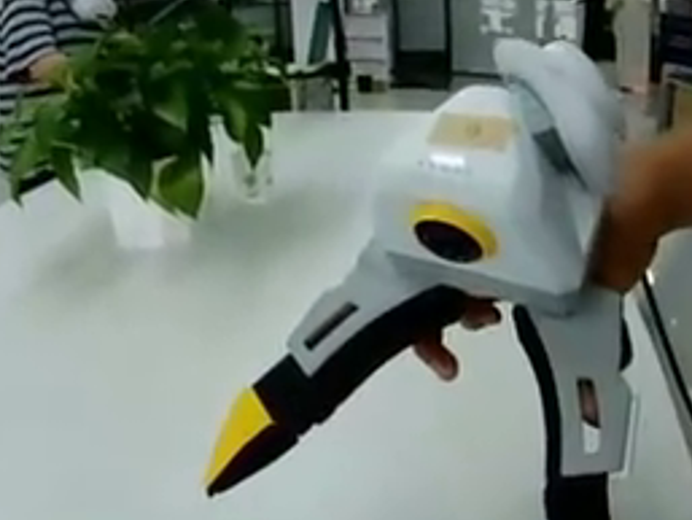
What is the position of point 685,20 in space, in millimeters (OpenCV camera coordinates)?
(3419, -2545, 4664)

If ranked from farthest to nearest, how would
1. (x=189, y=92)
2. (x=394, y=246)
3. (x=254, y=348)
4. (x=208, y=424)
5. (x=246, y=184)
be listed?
1. (x=246, y=184)
2. (x=189, y=92)
3. (x=254, y=348)
4. (x=208, y=424)
5. (x=394, y=246)

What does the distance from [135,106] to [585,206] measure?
579 mm

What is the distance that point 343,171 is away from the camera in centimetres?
109.6

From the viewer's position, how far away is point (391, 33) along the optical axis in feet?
19.556

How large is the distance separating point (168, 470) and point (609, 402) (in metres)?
0.299

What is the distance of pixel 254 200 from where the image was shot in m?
0.939

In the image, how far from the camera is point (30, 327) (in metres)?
0.565

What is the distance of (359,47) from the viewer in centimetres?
603.5

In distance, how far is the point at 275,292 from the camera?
0.615 meters

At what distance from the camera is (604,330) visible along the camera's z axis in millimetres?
189

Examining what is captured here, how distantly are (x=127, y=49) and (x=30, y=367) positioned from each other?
41.8 centimetres

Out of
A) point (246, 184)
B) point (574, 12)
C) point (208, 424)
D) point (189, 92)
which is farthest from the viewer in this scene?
point (574, 12)

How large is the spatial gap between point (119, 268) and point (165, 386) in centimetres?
29.9

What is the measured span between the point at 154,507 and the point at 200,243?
0.481m

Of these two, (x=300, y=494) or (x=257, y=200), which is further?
(x=257, y=200)

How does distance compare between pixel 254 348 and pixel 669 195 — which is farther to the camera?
pixel 254 348

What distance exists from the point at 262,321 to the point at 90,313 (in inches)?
8.10

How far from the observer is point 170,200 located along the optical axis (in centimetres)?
66.6

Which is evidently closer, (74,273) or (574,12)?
(74,273)

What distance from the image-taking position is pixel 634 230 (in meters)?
0.206

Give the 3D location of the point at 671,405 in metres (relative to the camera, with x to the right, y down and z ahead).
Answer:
(0.273, 0.110, 0.406)

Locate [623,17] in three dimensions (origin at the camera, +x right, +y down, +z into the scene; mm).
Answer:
(2803, -2543, 4932)
